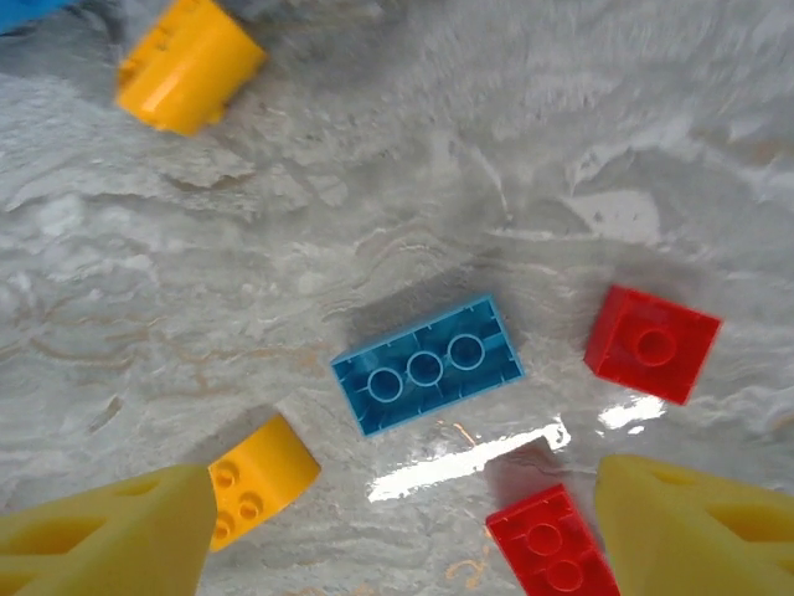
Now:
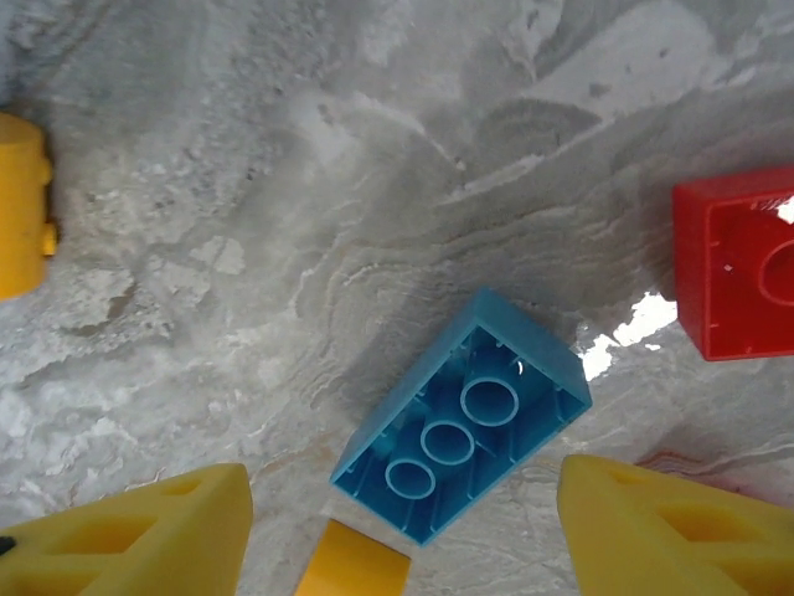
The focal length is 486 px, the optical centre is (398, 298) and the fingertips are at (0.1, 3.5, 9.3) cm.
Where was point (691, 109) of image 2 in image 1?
[636, 251]
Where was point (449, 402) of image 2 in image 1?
[432, 348]
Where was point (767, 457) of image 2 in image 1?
[590, 476]
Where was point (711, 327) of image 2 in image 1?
[605, 357]
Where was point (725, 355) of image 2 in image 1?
[605, 376]
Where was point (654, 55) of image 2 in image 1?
[631, 216]
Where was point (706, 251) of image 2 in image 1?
[618, 317]
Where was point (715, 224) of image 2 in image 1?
[627, 307]
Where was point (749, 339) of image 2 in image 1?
[619, 374]
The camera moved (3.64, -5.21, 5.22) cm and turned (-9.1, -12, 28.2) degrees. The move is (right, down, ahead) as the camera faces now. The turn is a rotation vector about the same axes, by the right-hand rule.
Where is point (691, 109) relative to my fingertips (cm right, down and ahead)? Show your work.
Match in image 1: (636, 251)
Lens distortion: small
Without the rotation = (636, 251) rotated by (9.1, 12, -28.2) degrees = (708, 6)
Disparity in y = 6 − 109 = -103 px
Pixels from centre = 6 − 298 = -292 px
Depth = (focal length × move down − pixels from centre × move ahead) / disparity = (486 × (-5.21) − (-292) × 5.22) / (-103) = (-2532.06 − (-1524.24)) / (-103) = -1007.82 / (-103) = 9.8 cm
Right of the camera = (x − centre x) × depth / focal length = (691 − 398) × 9.8 / 486 = 5.9 cm
Down from the camera = (y − centre y) × depth / focal length = (109 − 298) × 9.8 / 486 = -3.8 cm
Offset = (right, down, depth) − fingertips = (5.9, -3.8, 9.8) − (0.1, 3.5, 9.3) = (5.8, -7.3, 0.5) cm
Between the fingers? no
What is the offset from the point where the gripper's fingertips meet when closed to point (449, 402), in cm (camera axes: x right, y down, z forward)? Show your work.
Match in image 1: (432, 348)
Lens distortion: small
Without the rotation = (432, 348) rotated by (9.1, 12, -28.2) degrees = (535, 226)
Disparity in y = 226 − 402 = -176 px
Pixels from centre = 226 − 298 = -72 px
Depth = (focal length × move down − pixels from centre × move ahead) / disparity = (486 × (-5.21) − (-72) × 5.22) / (-176) = (-2532.06 − (-375.84)) / (-176) = -2156.22 / (-176) = 12.3 cm
Right of the camera = (x − centre x) × depth / focal length = (449 − 398) × 12.3 / 486 = 1.3 cm
Down from the camera = (y − centre y) × depth / focal length = (402 − 298) × 12.3 / 486 = 2.6 cm
Offset = (right, down, depth) − fingertips = (1.3, 2.6, 12.3) − (0.1, 3.5, 9.3) = (1.2, -0.9, 3.0) cm
Between the fingers? no
